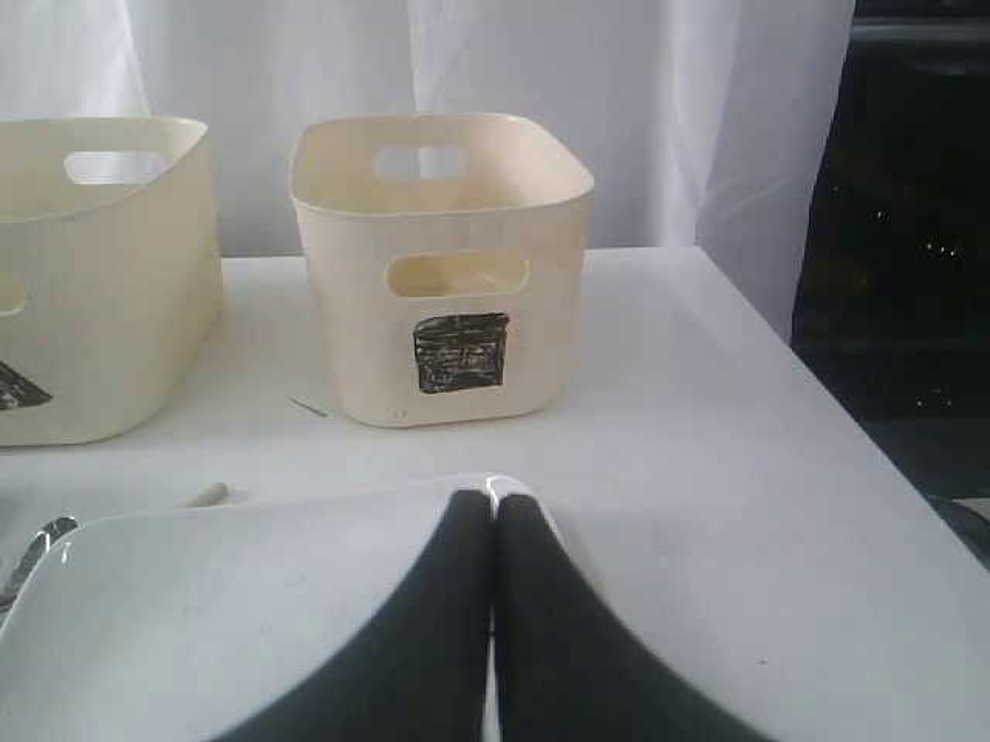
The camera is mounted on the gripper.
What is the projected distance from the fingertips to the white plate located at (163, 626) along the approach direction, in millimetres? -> 169mm
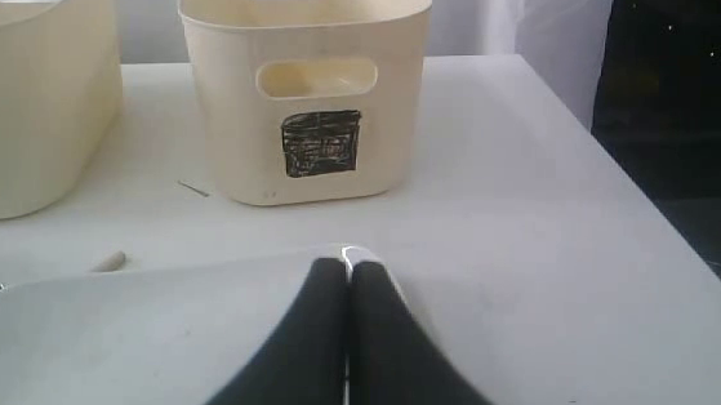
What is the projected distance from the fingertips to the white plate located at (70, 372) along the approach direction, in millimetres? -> 169mm
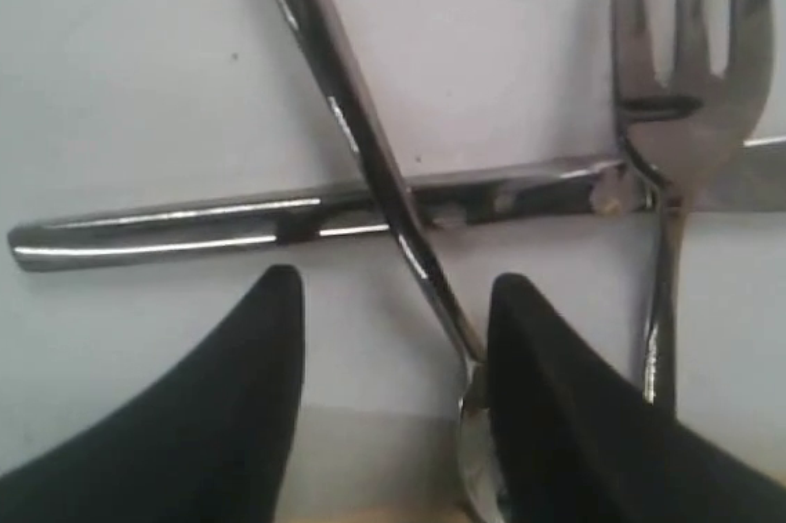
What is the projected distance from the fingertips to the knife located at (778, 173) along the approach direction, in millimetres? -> 14mm
